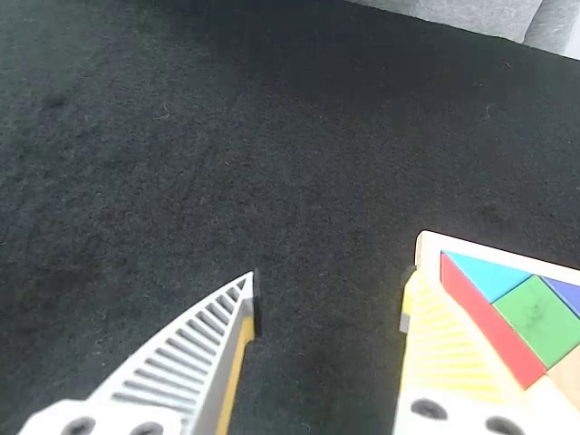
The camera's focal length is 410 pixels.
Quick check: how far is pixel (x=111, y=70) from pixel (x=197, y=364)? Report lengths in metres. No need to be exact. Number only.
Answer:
0.24
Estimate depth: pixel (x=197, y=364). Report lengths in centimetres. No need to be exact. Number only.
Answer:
9
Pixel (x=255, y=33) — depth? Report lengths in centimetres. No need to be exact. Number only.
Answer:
32
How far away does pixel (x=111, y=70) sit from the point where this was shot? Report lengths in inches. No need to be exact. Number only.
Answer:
11
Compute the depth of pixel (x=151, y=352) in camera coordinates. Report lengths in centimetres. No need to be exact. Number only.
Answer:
10
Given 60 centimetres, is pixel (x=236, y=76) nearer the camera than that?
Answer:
Yes.
